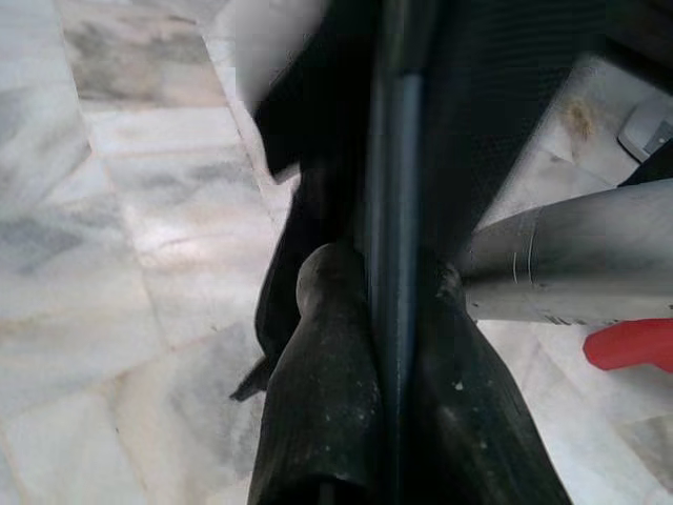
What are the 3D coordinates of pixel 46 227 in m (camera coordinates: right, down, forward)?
(-0.577, -0.052, 0.822)

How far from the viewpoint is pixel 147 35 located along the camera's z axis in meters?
1.06

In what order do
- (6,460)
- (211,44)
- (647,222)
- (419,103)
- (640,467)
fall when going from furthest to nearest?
1. (211,44)
2. (640,467)
3. (6,460)
4. (647,222)
5. (419,103)

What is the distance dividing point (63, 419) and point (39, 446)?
0.05 m

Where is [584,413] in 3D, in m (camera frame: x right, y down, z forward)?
(0.501, 0.332, 0.885)

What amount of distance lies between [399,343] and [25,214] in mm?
992

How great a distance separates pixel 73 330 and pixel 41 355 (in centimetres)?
5.9

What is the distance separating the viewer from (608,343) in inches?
35.09

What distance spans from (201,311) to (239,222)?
8.07 inches

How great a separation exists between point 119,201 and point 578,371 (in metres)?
1.03

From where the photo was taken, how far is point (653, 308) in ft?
0.85

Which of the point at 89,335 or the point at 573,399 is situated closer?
the point at 89,335

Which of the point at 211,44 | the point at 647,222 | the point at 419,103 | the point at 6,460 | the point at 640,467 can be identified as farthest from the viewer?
the point at 211,44

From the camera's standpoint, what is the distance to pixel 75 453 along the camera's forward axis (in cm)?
68.1

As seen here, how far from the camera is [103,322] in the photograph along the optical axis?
77.1 cm

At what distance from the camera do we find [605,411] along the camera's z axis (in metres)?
0.90

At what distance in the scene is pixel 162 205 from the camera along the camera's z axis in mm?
883

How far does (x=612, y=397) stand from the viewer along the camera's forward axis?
0.91 meters

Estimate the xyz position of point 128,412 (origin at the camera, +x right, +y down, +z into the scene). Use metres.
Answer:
(-0.364, 0.269, 0.720)

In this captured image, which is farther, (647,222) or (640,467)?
(640,467)

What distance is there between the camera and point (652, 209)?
0.25 metres

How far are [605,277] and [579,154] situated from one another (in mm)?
1088

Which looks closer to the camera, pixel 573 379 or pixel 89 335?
pixel 89 335
